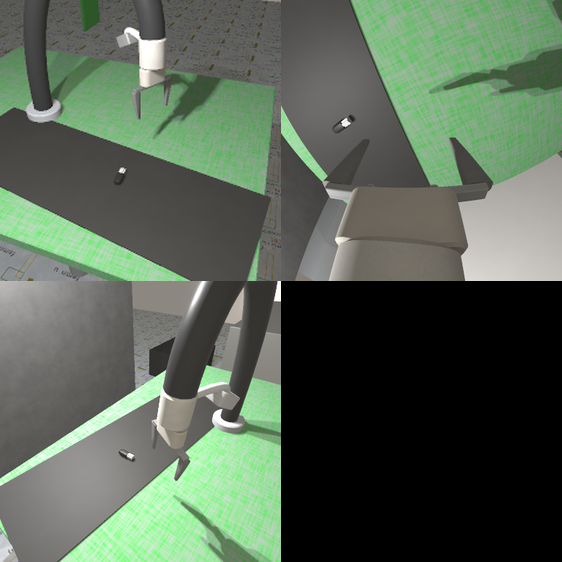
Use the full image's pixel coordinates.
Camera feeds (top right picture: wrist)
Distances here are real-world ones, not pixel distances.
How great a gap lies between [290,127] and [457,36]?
360 mm

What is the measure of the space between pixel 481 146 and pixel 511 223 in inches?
14.26

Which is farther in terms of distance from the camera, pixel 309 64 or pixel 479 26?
pixel 309 64

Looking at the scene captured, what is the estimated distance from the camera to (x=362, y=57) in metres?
0.180

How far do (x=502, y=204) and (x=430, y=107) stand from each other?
47.8 centimetres

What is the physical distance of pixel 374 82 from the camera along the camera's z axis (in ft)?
0.659

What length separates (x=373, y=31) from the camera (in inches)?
6.38

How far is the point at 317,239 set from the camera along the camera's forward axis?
1.182 meters

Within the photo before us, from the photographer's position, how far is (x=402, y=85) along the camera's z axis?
206 mm

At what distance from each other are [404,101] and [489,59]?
137 millimetres

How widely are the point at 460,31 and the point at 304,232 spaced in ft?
2.624

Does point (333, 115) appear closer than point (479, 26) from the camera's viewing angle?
No

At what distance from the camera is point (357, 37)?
16.3cm

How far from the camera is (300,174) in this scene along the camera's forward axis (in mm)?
538

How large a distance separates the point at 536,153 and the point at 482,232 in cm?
33.2

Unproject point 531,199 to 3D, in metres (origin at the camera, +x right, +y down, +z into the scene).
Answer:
(0.384, 0.221, 0.429)

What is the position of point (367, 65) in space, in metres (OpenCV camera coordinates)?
(-0.075, -0.102, 0.187)

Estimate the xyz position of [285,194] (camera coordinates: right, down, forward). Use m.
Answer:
(-0.540, 0.236, 0.431)

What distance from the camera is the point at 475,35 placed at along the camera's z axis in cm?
16.2

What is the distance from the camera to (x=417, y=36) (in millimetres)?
168
